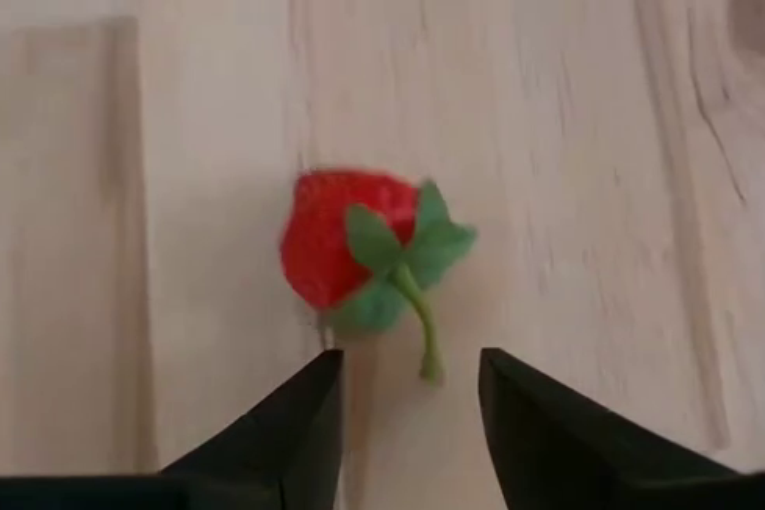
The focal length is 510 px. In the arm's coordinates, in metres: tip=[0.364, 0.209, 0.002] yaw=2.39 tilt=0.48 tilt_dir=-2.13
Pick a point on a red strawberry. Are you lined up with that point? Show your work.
Red strawberry: pixel (348, 241)
Going straight down, the gripper lands at: (420, 366)
Error right in the image ≈ -0.012 m
Error up in the image ≈ 0.023 m
Image right, in the arm's axes = (cos(yaw), sin(yaw)) = (cos(2.39), sin(2.39)) = (-0.731, 0.683)
Image up, in the arm's axes = (-sin(yaw), cos(yaw)) = (-0.683, -0.731)
Move = error right × image right + error up × image up = -0.012 × (-0.731, 0.683) + 0.023 × (-0.683, -0.731) = (-0.007, -0.025) m
New position = tip + move = (0.364, 0.209) + (-0.007, -0.025) = (0.357, 0.184) m
Distance to move = √((-0.007)² + (-0.025)²) = 0.026 m
Lined up (within 0.02 m)? 0.026 ≥ 0.02, so no
